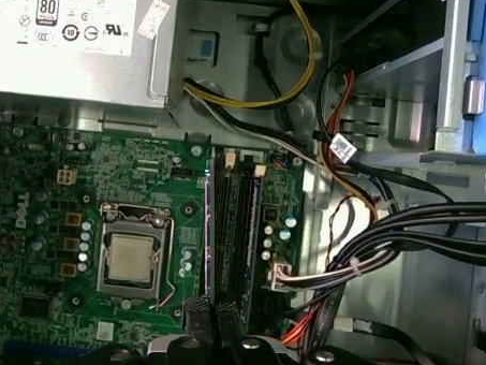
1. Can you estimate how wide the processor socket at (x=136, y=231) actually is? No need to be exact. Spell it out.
four centimetres
